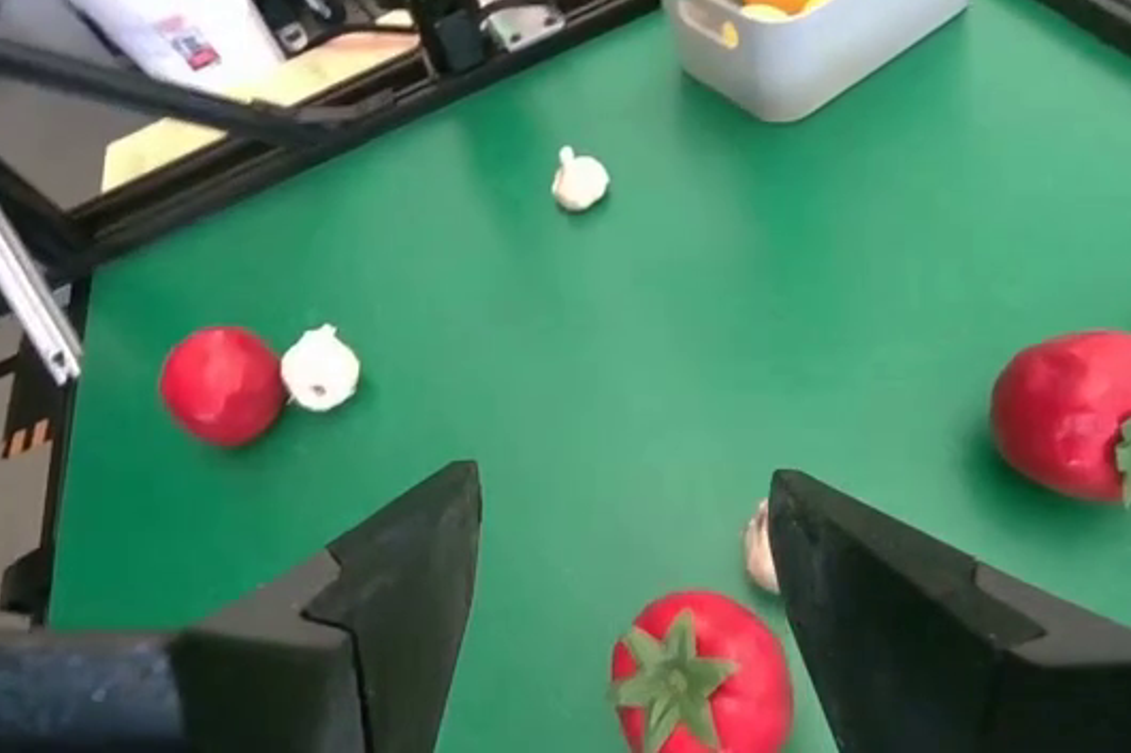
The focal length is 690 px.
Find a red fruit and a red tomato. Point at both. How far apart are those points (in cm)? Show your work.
Red fruit: pixel (698, 660), depth ≈ 24.0 cm
Red tomato: pixel (1102, 412), depth ≈ 25.1 cm
Gap in the image plane ≈ 17.3 cm
Depth gap = 25.1 − 24.0 = 1.1 cm
Straight-line distance = √(gap in the image plane² + depth gap²) = √(17.3² + 1.1²) = 17.3 cm
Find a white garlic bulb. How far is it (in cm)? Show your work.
Pixel: (579, 178)
Edge pixels: (574, 209), (586, 157)
Size in the image = √((586 − 574)² + (209 − 157)²) = 53 px
True size ≈ 3.4 cm
Distance from the camera = focal length × true size ÷ size in the image = 690 × 3.4 ÷ 53 = 44.3 cm
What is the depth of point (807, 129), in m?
0.446
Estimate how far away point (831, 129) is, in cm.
44.1
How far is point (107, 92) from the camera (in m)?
0.478
